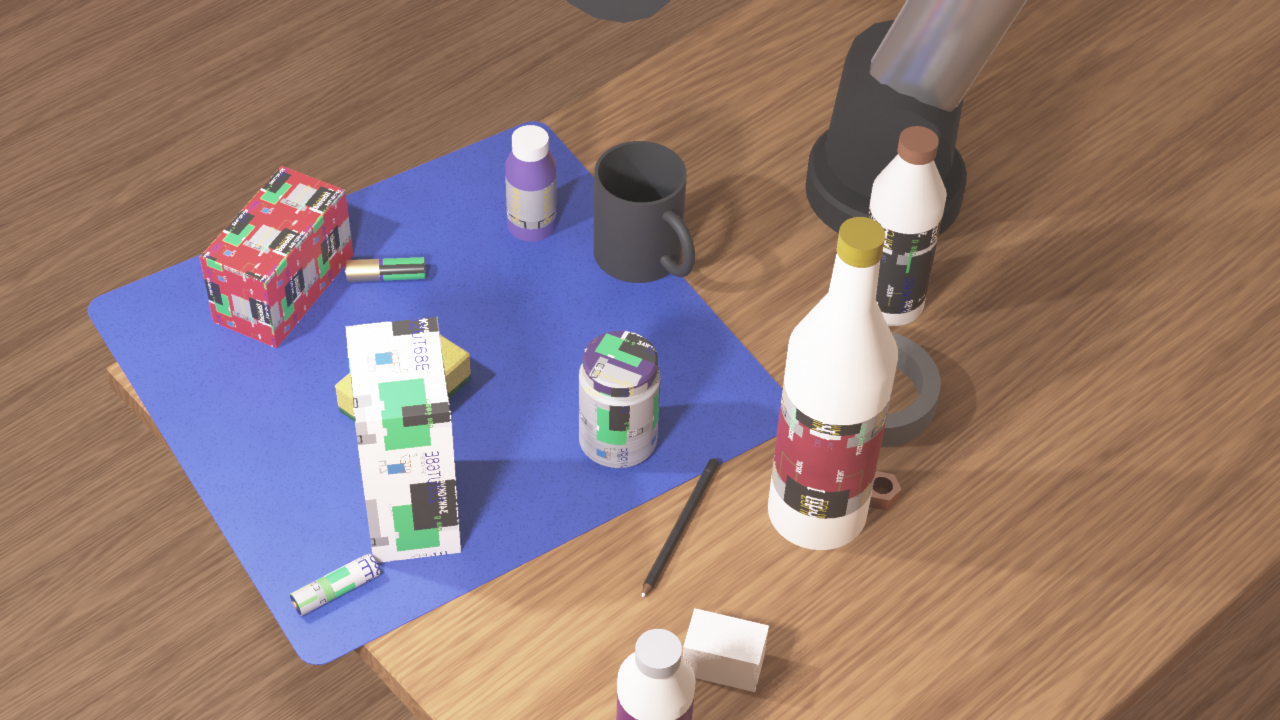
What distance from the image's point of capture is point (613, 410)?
1.445 metres

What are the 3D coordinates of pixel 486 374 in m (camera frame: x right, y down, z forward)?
(-0.124, 0.012, 1.563)

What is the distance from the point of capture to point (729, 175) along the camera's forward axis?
1723mm

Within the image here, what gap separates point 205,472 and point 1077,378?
2.294ft

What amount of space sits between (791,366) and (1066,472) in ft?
0.983

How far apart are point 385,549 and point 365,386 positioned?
0.154 m

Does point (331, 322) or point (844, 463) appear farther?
point (331, 322)

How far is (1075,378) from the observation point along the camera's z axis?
1.579m

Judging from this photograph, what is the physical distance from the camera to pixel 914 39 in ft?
5.056

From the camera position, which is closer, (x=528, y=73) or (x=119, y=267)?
(x=119, y=267)

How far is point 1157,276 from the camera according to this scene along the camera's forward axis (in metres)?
1.657

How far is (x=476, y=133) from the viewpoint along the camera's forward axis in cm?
279.1

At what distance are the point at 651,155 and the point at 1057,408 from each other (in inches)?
15.44

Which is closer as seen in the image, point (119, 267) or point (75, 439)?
point (75, 439)

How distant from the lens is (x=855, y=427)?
4.434 feet

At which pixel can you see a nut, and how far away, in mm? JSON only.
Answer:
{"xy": [888, 485], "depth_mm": 1495}

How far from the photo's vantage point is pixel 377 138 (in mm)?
2778

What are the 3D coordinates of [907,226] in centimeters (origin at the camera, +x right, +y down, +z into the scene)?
(21.0, -10.5, 152.2)

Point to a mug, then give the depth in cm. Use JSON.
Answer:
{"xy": [637, 227], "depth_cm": 158.3}
